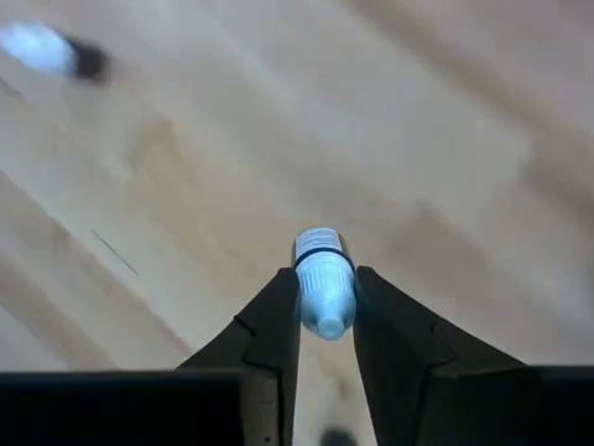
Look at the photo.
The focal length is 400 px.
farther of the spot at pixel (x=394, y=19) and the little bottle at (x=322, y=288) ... The spot at pixel (x=394, y=19).
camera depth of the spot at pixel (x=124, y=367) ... 233 millimeters.
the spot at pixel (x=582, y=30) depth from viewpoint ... 144 millimeters.
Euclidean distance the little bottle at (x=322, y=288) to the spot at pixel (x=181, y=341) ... 148 millimeters.
